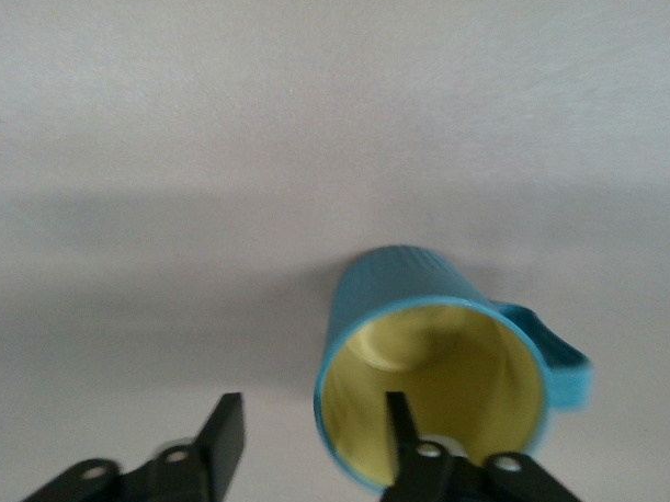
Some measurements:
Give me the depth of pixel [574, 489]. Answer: Judging by eye, pixel [574, 489] is 27.6 centimetres from the camera.
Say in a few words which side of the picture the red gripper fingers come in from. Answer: The fingers are black, from the bottom.
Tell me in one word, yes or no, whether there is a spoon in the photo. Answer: No
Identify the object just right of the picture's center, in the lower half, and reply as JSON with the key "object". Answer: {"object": "mug"}
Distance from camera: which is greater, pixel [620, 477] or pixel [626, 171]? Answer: Checking pixel [620, 477] against pixel [626, 171], the farther from the camera turns out to be pixel [620, 477].
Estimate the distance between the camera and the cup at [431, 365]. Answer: The distance between the lens and the cup at [431, 365] is 24.7 centimetres.
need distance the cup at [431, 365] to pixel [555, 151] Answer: The cup at [431, 365] and pixel [555, 151] sit about 13.9 centimetres from each other.
